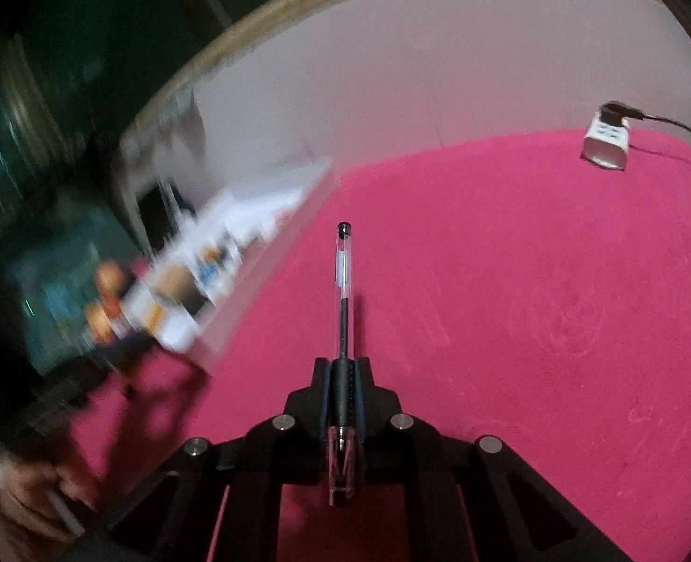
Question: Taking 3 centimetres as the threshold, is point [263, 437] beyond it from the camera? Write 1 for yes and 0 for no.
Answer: 1

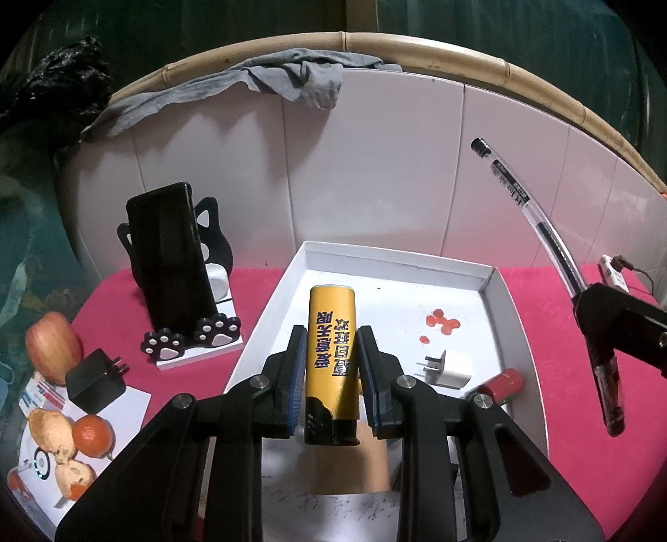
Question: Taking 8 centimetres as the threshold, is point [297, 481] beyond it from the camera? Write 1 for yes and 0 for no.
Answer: 1

